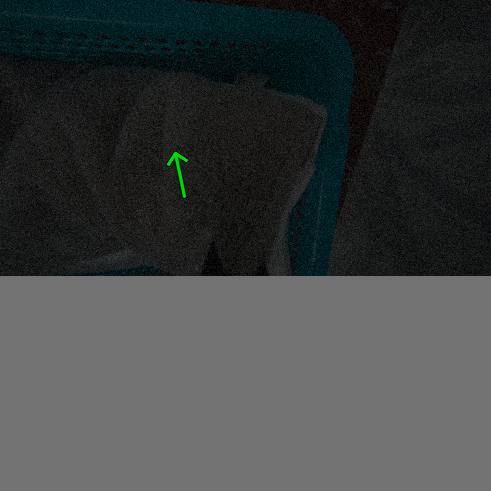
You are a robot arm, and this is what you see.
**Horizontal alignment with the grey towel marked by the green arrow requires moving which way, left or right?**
left

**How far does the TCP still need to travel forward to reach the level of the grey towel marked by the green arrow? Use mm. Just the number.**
19

